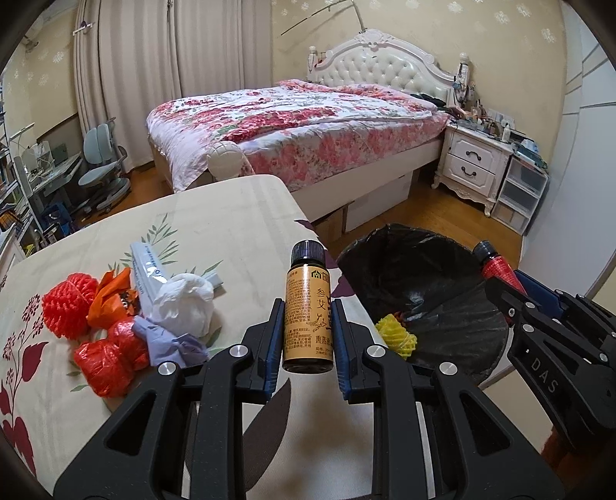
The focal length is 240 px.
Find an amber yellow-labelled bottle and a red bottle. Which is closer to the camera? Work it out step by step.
Amber yellow-labelled bottle: pixel (307, 346), depth ≈ 9.3 cm
Red bottle: pixel (492, 262), depth ≈ 13.3 cm
Compare the depths: 9.3 < 13.3
Answer: amber yellow-labelled bottle
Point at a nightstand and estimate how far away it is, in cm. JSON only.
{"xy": [473, 160], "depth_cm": 129.8}
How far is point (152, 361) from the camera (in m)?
0.115
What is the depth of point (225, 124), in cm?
64.6
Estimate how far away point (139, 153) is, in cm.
204.9
